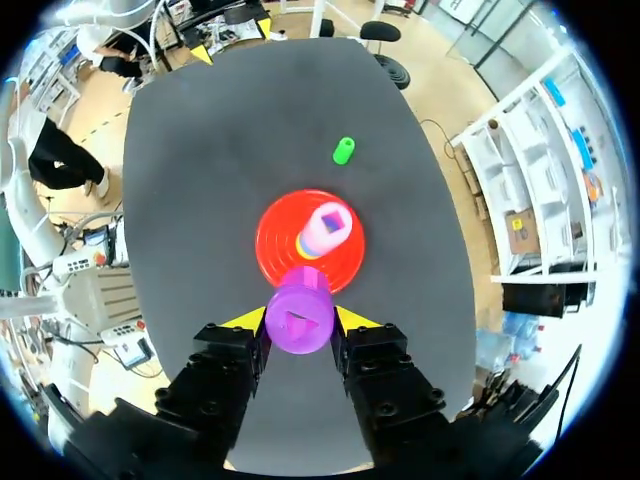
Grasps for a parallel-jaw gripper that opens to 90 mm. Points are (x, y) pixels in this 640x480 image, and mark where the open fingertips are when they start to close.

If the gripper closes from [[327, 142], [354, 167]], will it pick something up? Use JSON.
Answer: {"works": true}

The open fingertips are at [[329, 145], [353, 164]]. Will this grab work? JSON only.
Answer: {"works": true}

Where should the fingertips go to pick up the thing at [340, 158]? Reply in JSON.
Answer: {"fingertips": [[331, 146], [354, 158]]}

